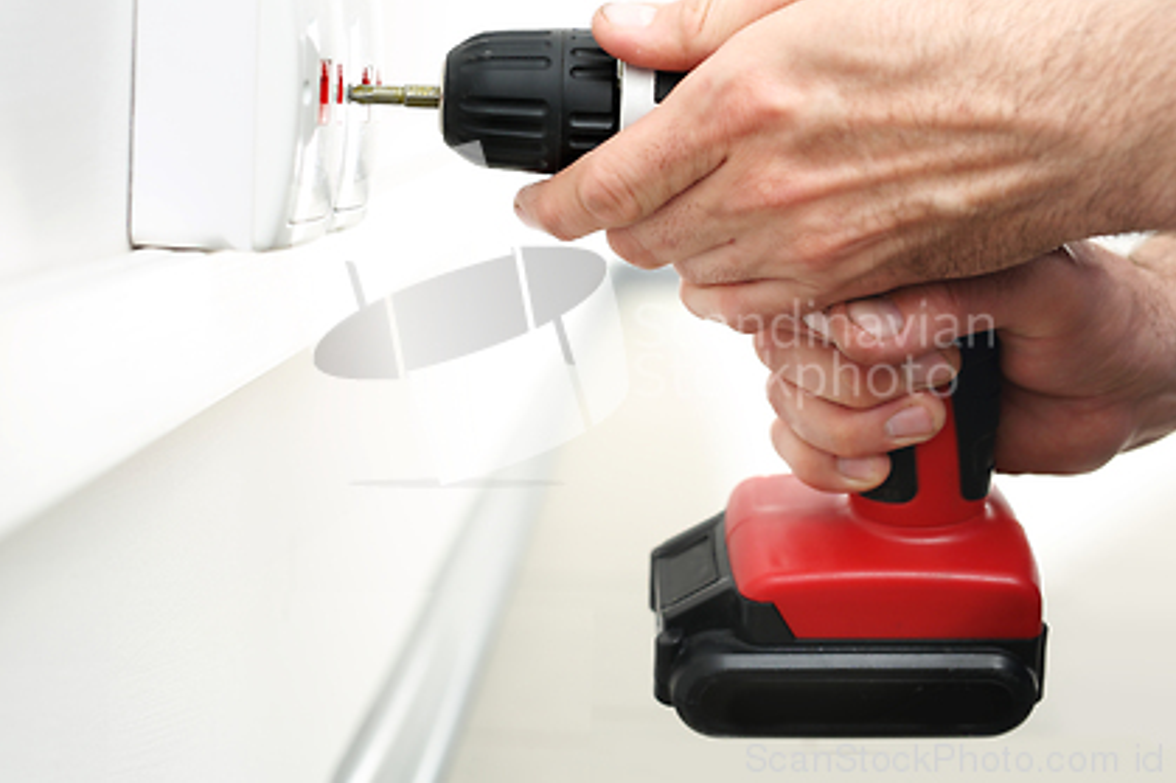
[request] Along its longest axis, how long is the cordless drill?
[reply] 26.9 centimetres
